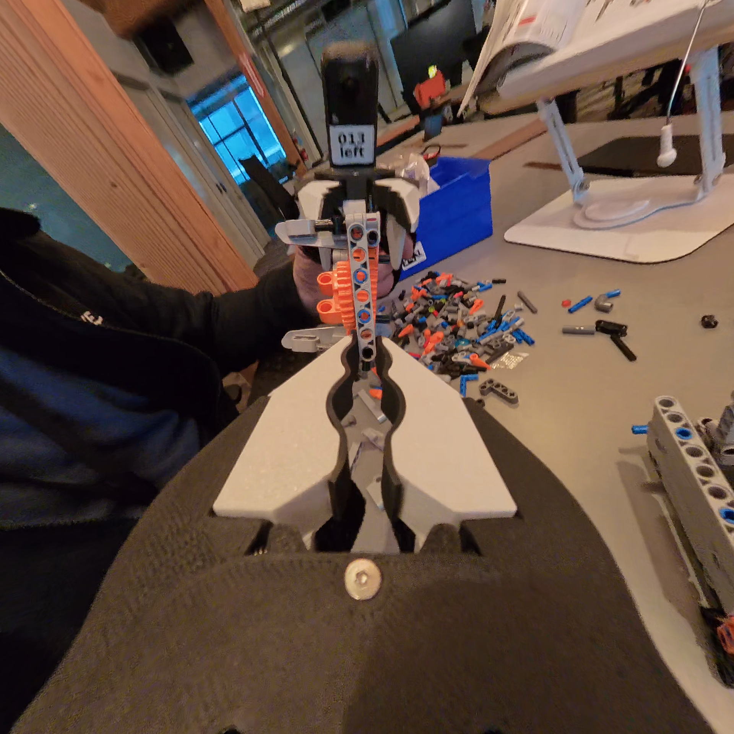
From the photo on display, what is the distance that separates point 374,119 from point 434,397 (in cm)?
28.0

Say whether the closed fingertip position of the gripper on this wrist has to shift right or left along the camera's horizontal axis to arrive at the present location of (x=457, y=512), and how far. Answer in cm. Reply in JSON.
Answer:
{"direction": "right", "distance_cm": 1.8}

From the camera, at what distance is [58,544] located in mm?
217

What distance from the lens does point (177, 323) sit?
1.305 ft

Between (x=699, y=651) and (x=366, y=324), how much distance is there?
19.4cm

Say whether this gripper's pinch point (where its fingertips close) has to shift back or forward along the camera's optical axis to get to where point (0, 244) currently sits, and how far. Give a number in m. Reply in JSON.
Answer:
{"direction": "forward", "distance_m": 0.136}

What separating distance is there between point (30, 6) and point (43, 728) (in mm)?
946

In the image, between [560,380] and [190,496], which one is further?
[560,380]

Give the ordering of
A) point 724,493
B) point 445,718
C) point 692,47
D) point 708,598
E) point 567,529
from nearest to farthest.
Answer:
point 445,718
point 567,529
point 724,493
point 708,598
point 692,47

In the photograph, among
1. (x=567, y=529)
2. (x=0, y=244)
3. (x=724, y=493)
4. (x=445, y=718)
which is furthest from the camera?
(x=0, y=244)

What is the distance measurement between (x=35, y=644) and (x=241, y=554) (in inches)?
10.53

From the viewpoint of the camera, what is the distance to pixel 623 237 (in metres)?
0.34

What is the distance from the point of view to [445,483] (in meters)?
0.07

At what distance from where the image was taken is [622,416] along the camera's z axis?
0.684 feet

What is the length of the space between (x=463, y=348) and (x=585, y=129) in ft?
2.27

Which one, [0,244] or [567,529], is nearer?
[567,529]

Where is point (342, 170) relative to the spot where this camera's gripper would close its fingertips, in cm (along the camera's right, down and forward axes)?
(-2.3, -16.9, 13.5)

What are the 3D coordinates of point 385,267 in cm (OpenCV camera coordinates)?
(1.7, -9.0, 27.6)

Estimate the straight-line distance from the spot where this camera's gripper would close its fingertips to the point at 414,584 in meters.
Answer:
0.12

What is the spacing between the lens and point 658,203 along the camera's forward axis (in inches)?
13.61

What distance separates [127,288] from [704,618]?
53.5 centimetres

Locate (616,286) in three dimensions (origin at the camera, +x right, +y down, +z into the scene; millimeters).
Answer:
(239, -77, 295)

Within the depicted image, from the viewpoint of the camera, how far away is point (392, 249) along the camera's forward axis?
24.5cm

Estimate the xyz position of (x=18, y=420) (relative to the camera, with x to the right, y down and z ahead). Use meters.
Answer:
(-0.269, 0.041, 0.238)

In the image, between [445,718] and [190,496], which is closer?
[445,718]

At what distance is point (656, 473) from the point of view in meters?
0.18

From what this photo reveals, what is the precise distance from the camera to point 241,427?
83 millimetres
